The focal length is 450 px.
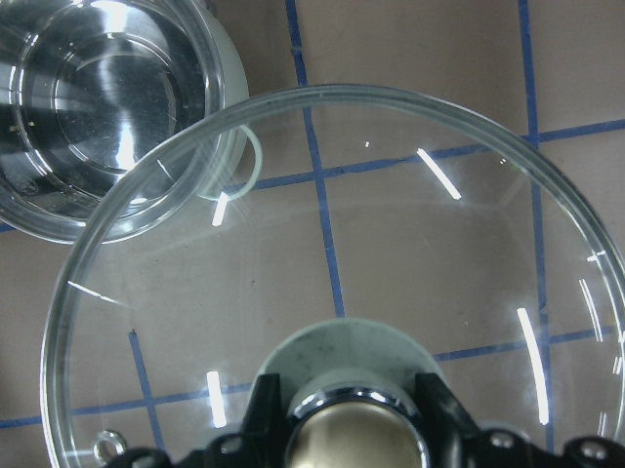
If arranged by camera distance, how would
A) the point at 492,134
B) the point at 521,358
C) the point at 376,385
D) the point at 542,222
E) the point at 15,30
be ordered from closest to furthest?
the point at 376,385
the point at 492,134
the point at 15,30
the point at 542,222
the point at 521,358

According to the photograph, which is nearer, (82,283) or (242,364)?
(82,283)

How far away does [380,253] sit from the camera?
0.513 m

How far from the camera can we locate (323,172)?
1.623ft

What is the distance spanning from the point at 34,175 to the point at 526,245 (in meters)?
0.495

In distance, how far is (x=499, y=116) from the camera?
486 millimetres

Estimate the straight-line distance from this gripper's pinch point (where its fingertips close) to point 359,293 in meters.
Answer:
0.366

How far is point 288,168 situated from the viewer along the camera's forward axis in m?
0.494

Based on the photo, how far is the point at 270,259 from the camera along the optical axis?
513 millimetres

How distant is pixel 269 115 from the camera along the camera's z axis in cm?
18.1

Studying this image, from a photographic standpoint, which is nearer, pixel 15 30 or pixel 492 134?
pixel 492 134

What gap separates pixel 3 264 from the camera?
0.517m

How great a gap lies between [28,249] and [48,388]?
40.0 centimetres

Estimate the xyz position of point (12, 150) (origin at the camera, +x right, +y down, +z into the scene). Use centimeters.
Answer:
(-27.5, -7.2, 40.3)

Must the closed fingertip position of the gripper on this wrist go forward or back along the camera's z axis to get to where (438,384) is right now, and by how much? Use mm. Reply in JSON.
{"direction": "back", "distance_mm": 19}

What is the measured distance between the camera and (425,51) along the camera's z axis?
473mm

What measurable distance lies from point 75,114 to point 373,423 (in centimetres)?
44.3

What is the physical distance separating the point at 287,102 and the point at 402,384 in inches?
4.42

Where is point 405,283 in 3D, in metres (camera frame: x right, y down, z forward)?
(0.101, 0.060, 0.520)

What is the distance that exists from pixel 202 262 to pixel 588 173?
0.433 meters

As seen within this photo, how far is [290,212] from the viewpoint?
502 millimetres

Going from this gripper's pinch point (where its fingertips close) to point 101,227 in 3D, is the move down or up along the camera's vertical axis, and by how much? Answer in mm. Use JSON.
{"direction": "up", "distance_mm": 61}

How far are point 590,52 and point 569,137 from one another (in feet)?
0.295

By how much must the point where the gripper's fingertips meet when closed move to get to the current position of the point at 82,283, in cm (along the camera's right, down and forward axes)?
(-10.9, -3.8, 2.8)

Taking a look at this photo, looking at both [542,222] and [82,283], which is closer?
[82,283]

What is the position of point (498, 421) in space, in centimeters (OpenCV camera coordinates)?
(19.8, 21.0, 49.5)

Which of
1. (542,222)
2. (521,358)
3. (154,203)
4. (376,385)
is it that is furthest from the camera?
(521,358)
